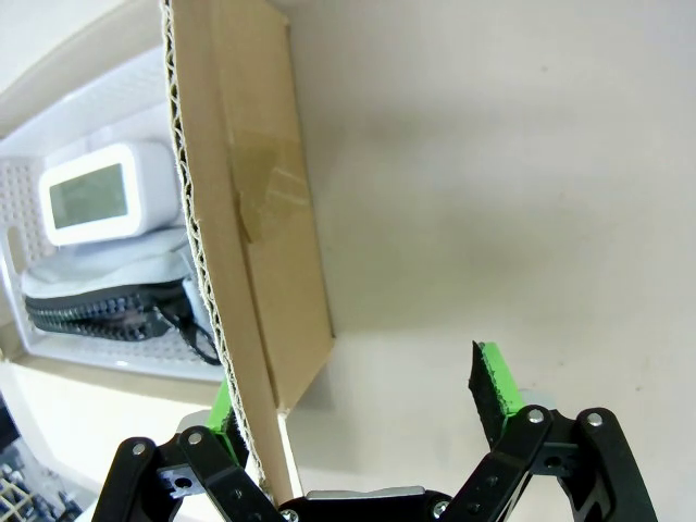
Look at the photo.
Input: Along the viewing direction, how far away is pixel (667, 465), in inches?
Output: 10.1 in
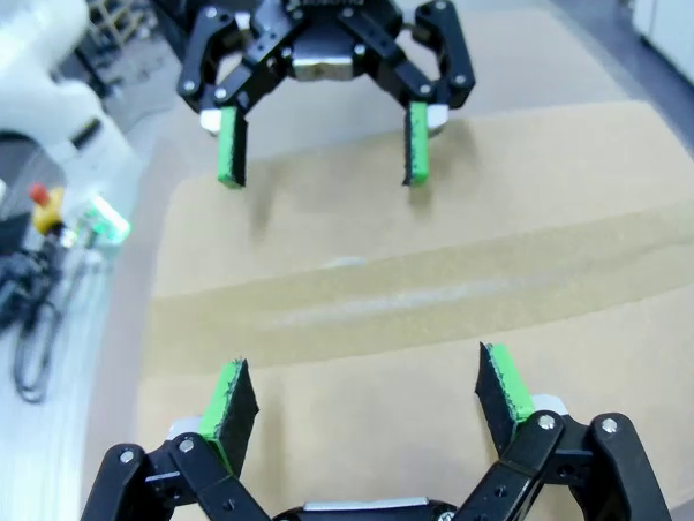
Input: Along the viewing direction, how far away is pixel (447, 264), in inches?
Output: 8.0 in
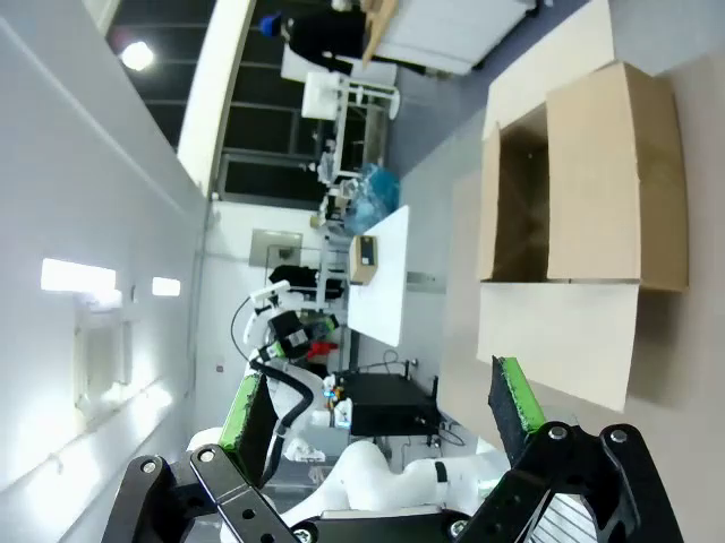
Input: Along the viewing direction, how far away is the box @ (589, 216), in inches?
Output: 15.8 in
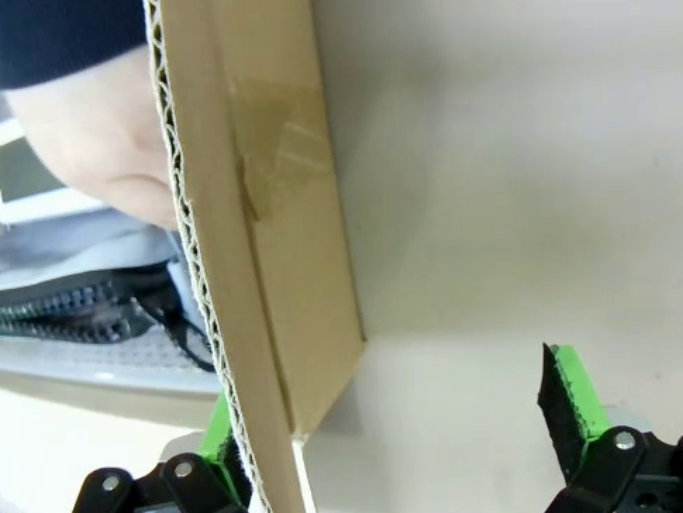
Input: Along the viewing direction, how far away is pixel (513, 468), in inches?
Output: 11.7 in
